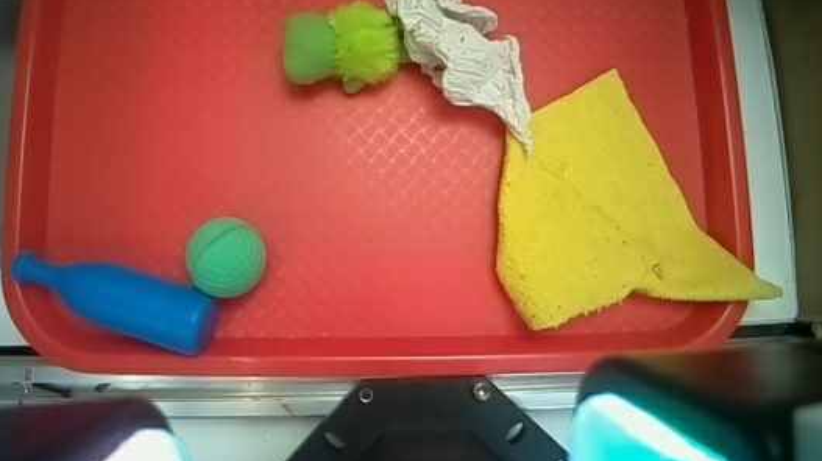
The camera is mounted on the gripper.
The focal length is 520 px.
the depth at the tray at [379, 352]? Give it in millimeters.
about 273 mm
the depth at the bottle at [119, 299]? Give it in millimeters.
about 248 mm
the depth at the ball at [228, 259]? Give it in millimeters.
about 249 mm
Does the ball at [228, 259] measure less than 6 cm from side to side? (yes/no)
yes
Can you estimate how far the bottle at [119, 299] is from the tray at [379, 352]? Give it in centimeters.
about 13.3 cm
